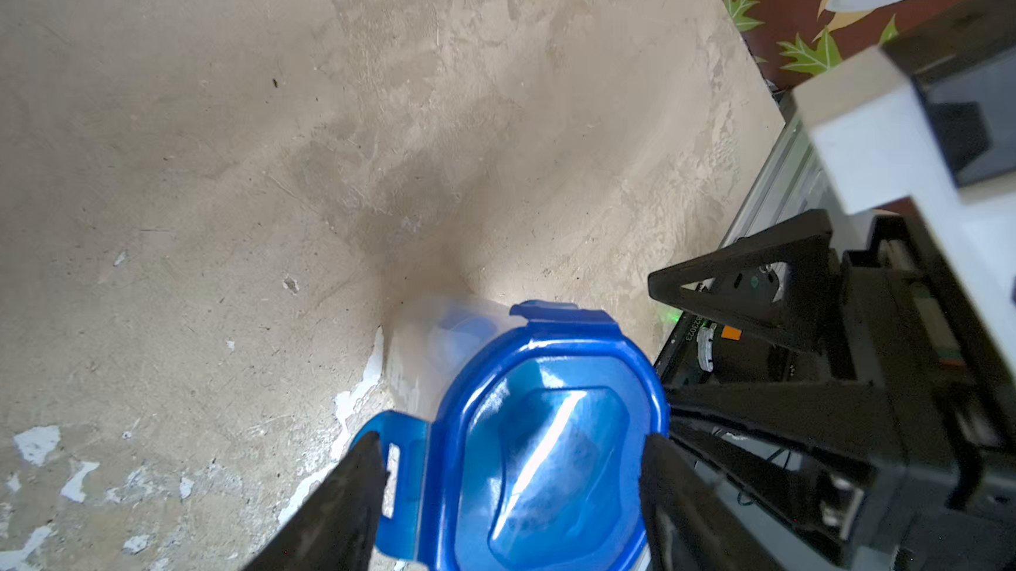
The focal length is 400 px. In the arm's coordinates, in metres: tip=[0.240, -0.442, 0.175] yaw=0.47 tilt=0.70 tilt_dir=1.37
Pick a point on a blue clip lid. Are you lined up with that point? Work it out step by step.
Blue clip lid: pixel (537, 453)
Going straight down, the gripper lands at: (487, 433)
Offset right in the picture: about 0.016 m
Offset up in the picture: about -0.008 m
Picture right, in the arm's axes = (cos(yaw), sin(yaw)) = (cos(0.47), sin(0.47)) = (0.892, 0.453)
Picture up, in the arm's axes = (-sin(yaw), cos(yaw)) = (-0.453, 0.892)
Move = offset right * picture right + offset up * picture up = 0.016 * (0.892, 0.453) + (-0.008) * (-0.453, 0.892) = (0.018, 0.000) m
Target = tip + move = (0.240, -0.442) + (0.018, 0.000) = (0.258, -0.442) m
Length of the move = sqrt(0.018^2 + 0.000^2) = 0.018 m
Lined up (within 0.02 m)? 0.018 < 0.02, so yes
